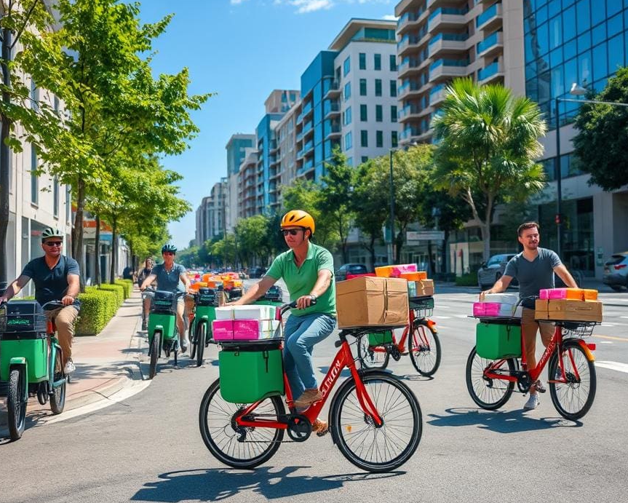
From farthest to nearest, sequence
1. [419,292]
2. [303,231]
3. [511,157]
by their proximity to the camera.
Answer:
[511,157] > [419,292] > [303,231]

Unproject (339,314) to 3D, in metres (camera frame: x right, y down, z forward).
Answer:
(0.18, 0.44, 4.66)

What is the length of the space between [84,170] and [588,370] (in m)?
7.51

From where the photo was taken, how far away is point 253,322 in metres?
4.43

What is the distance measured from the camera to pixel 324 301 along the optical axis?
483 centimetres

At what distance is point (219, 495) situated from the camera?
4.21m

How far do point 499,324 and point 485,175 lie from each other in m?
28.7

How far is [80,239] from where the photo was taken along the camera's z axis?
50.3 ft

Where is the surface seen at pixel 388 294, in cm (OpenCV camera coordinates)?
(52, 30, 459)

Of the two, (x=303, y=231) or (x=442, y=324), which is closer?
(x=303, y=231)

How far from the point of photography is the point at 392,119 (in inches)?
3096

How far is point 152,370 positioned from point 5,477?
4594 mm

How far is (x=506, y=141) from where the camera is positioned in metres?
33.6

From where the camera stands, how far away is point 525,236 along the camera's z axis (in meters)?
6.66

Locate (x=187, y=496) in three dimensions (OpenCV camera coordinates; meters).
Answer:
(-0.81, 1.57, 4.20)

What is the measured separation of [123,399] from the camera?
25.5 feet

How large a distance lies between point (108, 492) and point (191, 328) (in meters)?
7.12

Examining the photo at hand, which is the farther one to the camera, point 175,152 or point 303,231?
point 175,152

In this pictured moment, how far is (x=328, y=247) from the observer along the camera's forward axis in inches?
2890

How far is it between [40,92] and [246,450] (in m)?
24.1

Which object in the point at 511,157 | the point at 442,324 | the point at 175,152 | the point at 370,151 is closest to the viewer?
the point at 175,152

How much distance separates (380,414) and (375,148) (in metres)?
74.0

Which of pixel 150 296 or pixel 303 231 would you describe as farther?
pixel 150 296
